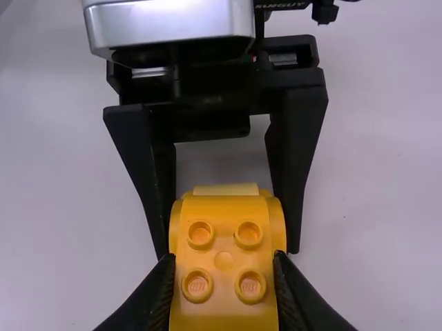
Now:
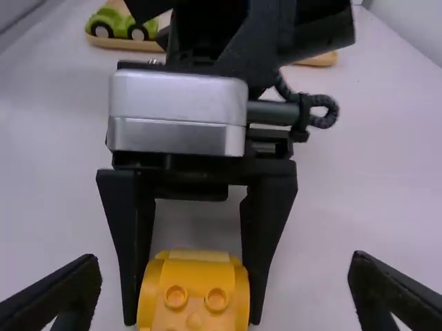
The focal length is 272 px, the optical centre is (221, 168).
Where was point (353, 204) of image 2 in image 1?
[393, 120]
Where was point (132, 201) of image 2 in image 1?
[146, 139]
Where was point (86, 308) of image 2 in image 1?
on the gripper
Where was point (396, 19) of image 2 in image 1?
out of view
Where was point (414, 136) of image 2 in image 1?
out of view
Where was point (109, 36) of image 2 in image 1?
out of view
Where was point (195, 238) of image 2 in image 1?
[223, 179]
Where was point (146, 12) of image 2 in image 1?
moved
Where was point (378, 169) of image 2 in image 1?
[418, 78]
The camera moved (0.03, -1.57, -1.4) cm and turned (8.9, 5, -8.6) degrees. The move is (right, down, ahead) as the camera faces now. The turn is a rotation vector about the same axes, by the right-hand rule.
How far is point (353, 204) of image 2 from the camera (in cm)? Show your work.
Same point in image 1: (393, 120)
Lens distortion: small
Without the rotation = (393, 120) rotated by (-8.9, -5, 8.6) degrees = (362, 187)
Parallax in y = 187 - 204 = -17 px
Pixels from centre = 187 - 168 = 19 px
Depth = (focal length * move down - pixels from centre * move ahead) / parallax = (272 * (-1.57) - 19 * (-1.4)) / (-17) = (-427.04 - (-26.6)) / (-17) = -400.44 / (-17) = 23.6 cm
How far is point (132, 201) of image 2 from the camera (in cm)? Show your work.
Same point in image 1: (146, 139)
Lens distortion: small
Without the rotation = (146, 139) rotated by (-8.9, -5, 8.6) degrees = (123, 168)
Parallax in y = 168 - 201 = -33 px
Pixels from centre = 168 - 168 = 0 px
Depth = (focal length * move down - pixels from centre * move ahead) / parallax = (272 * (-1.57) - 0 * (-1.4)) / (-33) = (-427.04 - 0) / (-33) = -427.04 / (-33) = 12.9 cm
